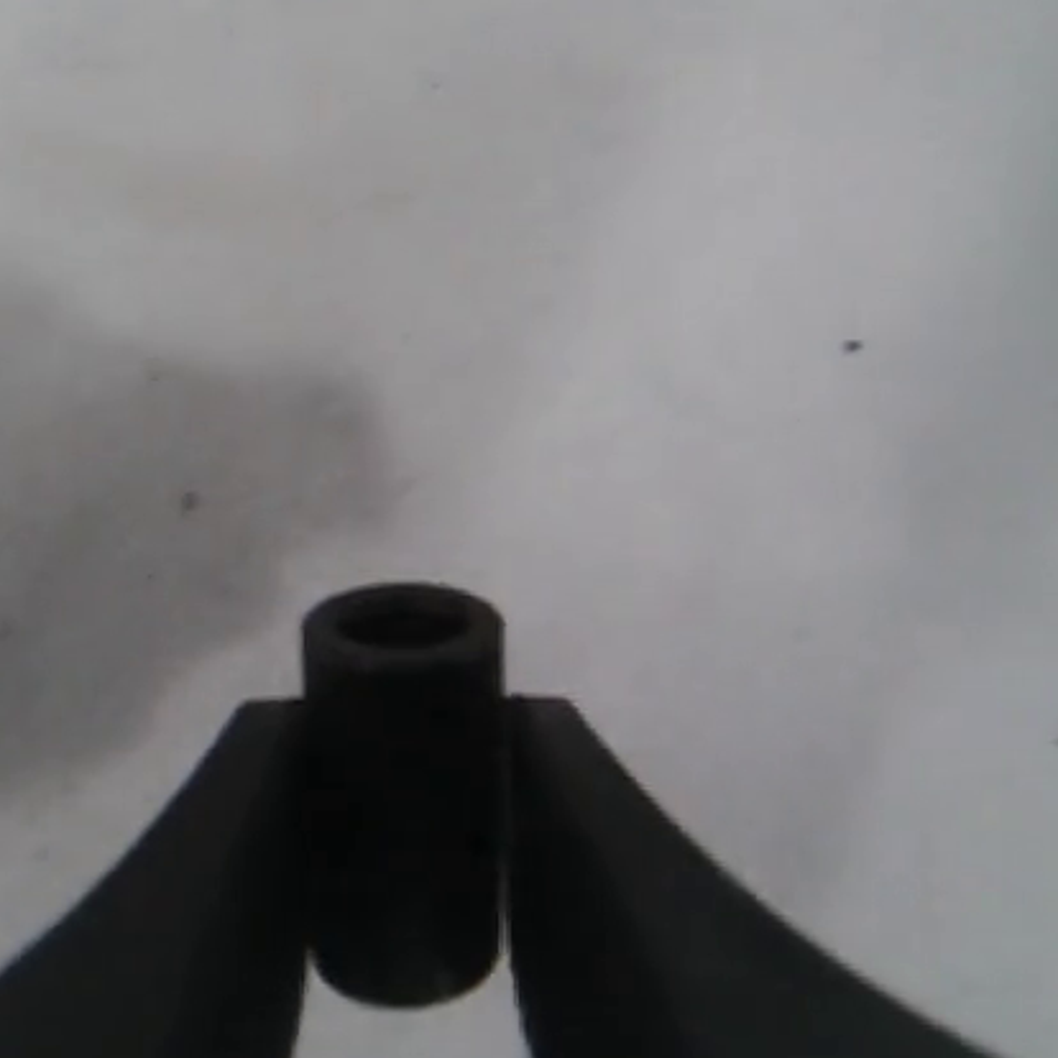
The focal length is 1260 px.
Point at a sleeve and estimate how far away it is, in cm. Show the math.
Position in the image: (402, 875)
Opposite edges: (402, 583), (402, 1008)
Size in the image = 1008 − 583 = 425 px
True size ≈ 3.8 cm
Distance from the camera = focal length × true size / size in the image = 1260 × 3.8 / 425 = 11.3 cm
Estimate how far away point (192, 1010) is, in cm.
6.9
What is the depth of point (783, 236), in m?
0.21
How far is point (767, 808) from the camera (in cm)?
20.7
